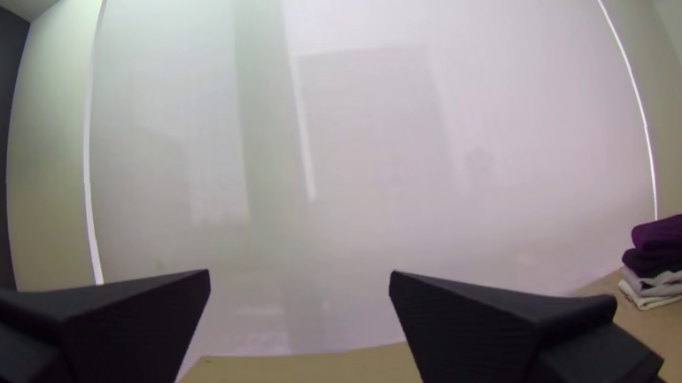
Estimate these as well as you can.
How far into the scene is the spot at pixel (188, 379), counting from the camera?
36.6 cm or so.
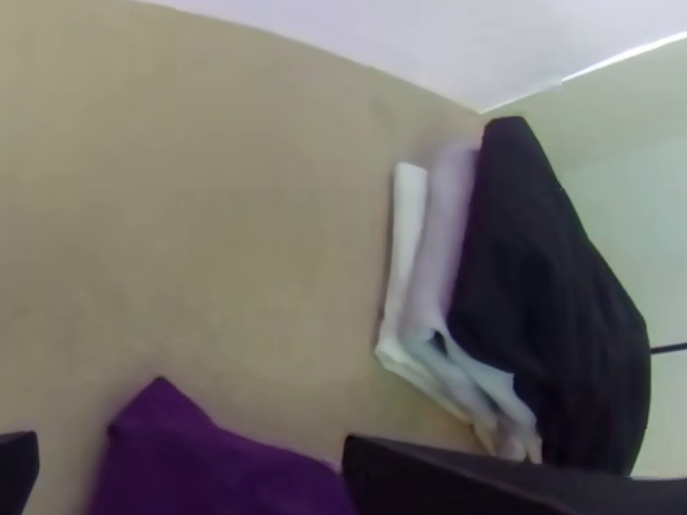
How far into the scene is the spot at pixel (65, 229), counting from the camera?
18.3 cm or so.
